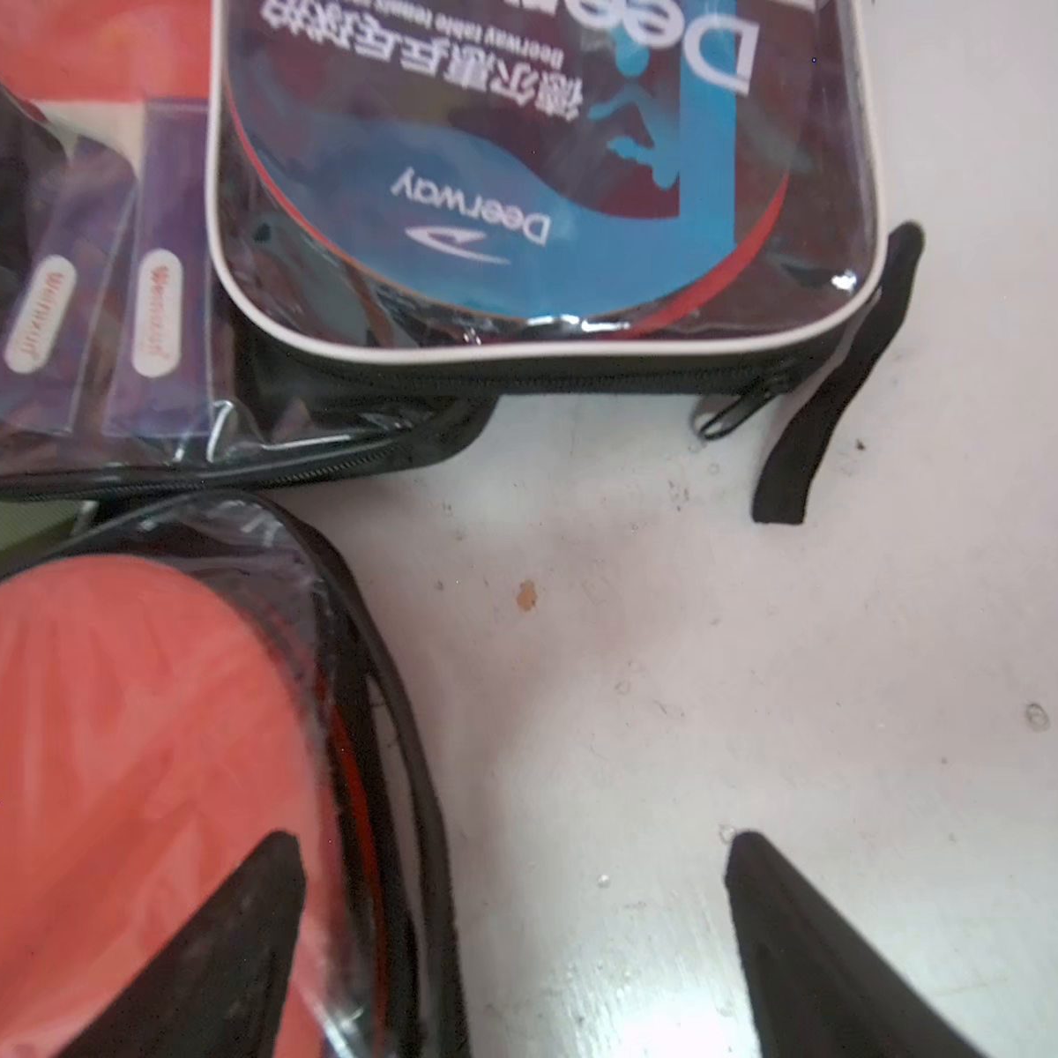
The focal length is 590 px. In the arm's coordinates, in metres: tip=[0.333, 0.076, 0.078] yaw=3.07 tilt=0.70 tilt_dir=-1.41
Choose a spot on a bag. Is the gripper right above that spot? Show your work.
Bag: at (84, 799)
Where the gripper would land: (562, 786)
Offset right in the picture: about -0.103 m
Offset up in the picture: about 0.001 m
Picture right, in the arm's axes = (cos(yaw), sin(yaw)) = (cos(3.07), sin(3.07)) = (-0.997, 0.072)
Picture up, in the arm's axes = (-sin(yaw), cos(yaw)) = (-0.072, -0.997)
Move = offset right * picture right + offset up * picture up = -0.103 * (-0.997, 0.072) + 0.001 * (-0.072, -0.997) = (0.103, -0.008) m
Target = tip + move = (0.333, 0.076) + (0.103, -0.008) = (0.436, 0.068) m
Length of the move = sqrt(0.103^2 + (-0.008)^2) = 0.103 m
Lined up (within 0.02 m)? 0.103 >= 0.02, so no
